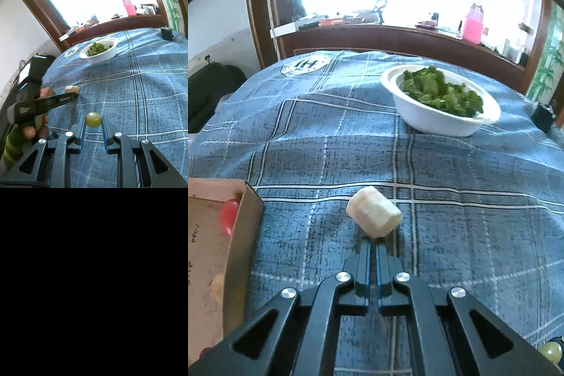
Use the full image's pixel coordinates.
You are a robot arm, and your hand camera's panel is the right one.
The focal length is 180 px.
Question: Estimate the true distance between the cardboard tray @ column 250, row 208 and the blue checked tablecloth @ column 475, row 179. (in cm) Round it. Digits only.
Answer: 21

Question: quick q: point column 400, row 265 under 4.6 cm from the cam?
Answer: nope

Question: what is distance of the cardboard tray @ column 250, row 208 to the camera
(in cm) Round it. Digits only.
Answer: 12

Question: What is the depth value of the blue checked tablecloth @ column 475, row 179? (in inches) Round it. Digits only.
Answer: 6

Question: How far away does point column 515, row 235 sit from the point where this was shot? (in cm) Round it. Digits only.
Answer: 13

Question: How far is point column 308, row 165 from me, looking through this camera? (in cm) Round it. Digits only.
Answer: 16

